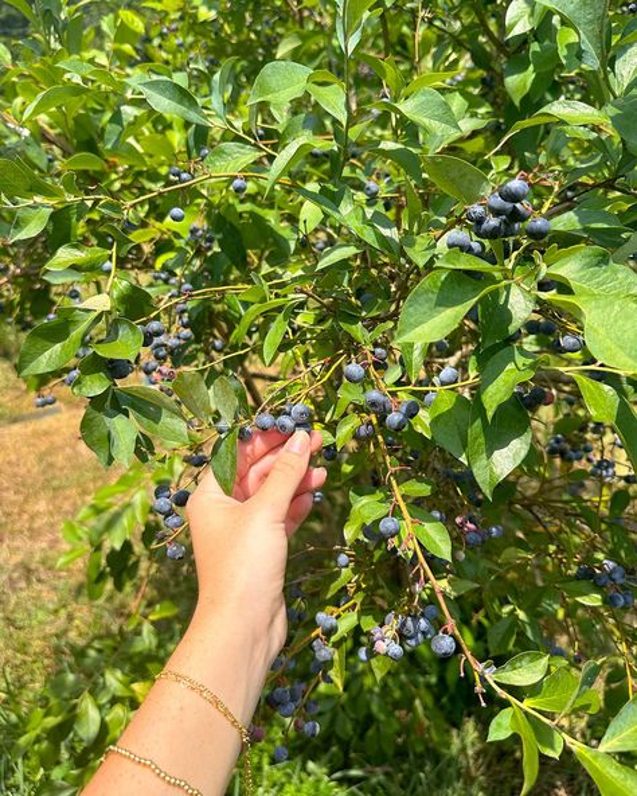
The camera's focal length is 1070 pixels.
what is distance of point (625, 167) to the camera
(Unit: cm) 59.5 cm
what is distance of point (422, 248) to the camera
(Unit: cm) 60.1 cm
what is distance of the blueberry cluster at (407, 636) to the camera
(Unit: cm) 63.8 cm
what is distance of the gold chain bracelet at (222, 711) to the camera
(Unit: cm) 62.8 cm
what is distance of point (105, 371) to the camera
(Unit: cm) 59.8 cm
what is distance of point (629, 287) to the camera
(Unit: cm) 49.6 cm
